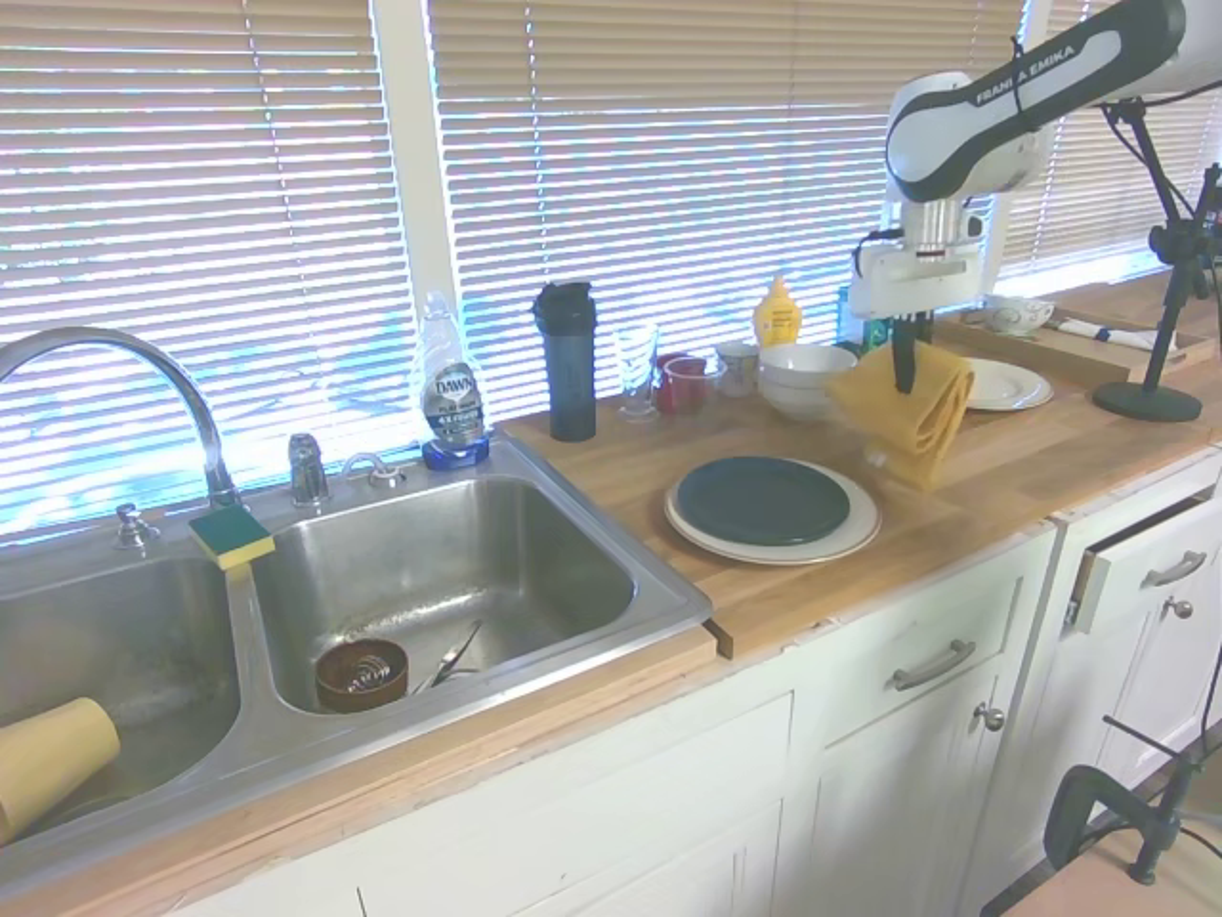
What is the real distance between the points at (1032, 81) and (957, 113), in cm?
6.6
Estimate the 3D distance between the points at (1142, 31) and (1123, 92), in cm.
4.7
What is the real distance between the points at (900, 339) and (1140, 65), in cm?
37.7
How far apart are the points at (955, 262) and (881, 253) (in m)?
0.13
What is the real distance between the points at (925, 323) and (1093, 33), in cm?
36.2
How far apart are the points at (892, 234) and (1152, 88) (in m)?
0.29
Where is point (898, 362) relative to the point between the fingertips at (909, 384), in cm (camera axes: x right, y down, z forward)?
-1.8, -2.8, -0.9
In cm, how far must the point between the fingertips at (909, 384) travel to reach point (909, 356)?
4.4
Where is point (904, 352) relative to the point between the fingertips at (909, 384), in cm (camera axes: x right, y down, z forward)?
-1.6, -3.8, -2.3
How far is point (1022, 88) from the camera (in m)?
0.65
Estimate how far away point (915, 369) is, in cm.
93.1
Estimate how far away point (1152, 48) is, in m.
0.58
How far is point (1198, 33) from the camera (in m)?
0.57
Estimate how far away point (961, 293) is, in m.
0.93
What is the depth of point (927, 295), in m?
0.90
